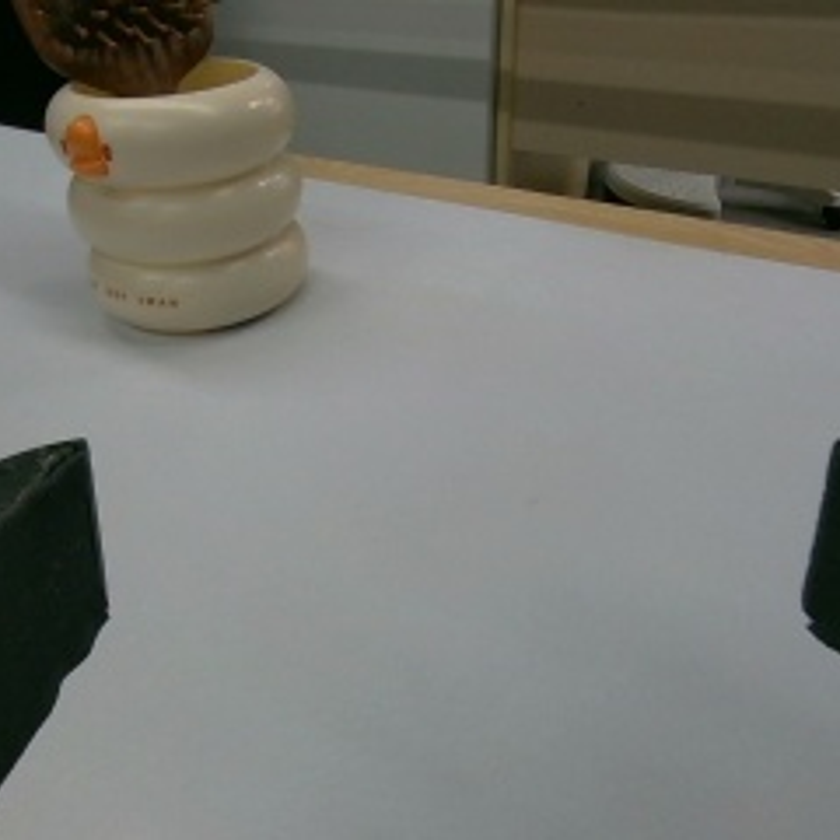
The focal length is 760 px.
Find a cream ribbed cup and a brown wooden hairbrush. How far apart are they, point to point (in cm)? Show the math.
Cream ribbed cup: at (176, 194), depth ~ 30.2 cm
Brown wooden hairbrush: at (117, 40), depth ~ 30.6 cm
Gap in the image plane ~ 6.9 cm
Depth gap = 30.6 - 30.2 = 0.4 cm
Total distance = sqrt(gap in the image plane**2 + depth gap**2) = sqrt(6.9**2 + 0.4**2) = 6.9 cm
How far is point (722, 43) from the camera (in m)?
1.225
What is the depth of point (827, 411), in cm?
28.0
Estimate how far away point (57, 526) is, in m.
0.080
